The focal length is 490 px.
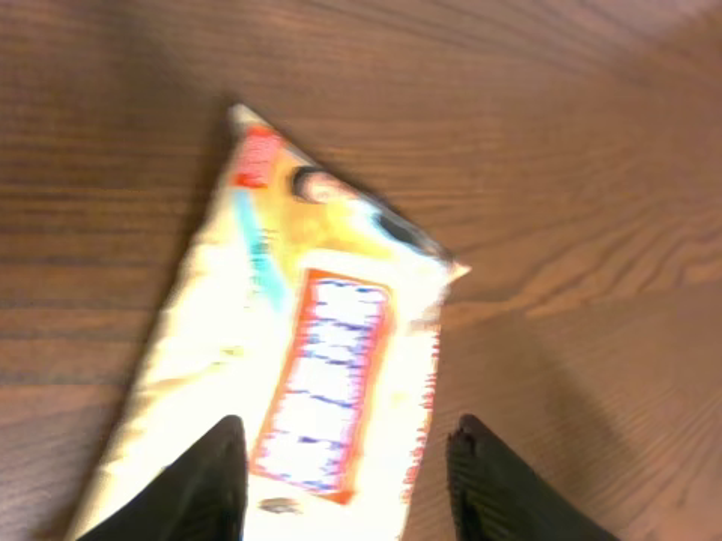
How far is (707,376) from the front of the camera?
18.23 inches

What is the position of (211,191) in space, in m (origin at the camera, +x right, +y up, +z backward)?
(-0.071, 0.038, -0.230)

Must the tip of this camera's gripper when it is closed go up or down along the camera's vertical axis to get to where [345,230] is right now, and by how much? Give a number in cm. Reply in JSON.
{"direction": "up", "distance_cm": 5.0}

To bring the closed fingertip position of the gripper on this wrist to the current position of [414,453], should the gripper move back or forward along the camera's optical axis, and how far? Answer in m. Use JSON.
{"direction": "forward", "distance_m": 0.087}

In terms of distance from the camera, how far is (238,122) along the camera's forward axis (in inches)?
9.51

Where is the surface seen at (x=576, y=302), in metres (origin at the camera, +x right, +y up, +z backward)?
(0.162, -0.024, -0.372)

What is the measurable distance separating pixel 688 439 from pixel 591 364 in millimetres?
147

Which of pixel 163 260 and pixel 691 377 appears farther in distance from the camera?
pixel 691 377

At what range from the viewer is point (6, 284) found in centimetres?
18.1

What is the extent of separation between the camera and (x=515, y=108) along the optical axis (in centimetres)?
36.2

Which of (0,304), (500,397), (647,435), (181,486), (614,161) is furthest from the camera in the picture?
(614,161)

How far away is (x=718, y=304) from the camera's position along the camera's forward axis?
1.624 ft

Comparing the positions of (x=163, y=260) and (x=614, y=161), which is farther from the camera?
(x=614, y=161)

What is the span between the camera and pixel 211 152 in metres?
0.23

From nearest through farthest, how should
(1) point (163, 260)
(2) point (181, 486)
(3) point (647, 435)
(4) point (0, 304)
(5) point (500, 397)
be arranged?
(2) point (181, 486) < (4) point (0, 304) < (1) point (163, 260) < (5) point (500, 397) < (3) point (647, 435)

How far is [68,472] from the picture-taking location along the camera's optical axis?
7.26 inches

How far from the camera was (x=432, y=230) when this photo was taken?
0.992 feet

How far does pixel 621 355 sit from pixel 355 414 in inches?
11.72

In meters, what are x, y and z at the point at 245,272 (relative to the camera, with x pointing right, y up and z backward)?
(-0.047, -0.001, -0.198)

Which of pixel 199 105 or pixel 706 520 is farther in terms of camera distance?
pixel 706 520

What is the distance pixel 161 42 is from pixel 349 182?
11.6cm

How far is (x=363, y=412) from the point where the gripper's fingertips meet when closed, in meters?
0.09

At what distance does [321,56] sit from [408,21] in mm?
78

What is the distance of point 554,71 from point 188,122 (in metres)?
0.30

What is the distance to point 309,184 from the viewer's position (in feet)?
0.67

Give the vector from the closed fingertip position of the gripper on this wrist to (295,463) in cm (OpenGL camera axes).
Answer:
(-2.0, -3.7, -8.3)

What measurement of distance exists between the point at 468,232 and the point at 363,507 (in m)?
0.19
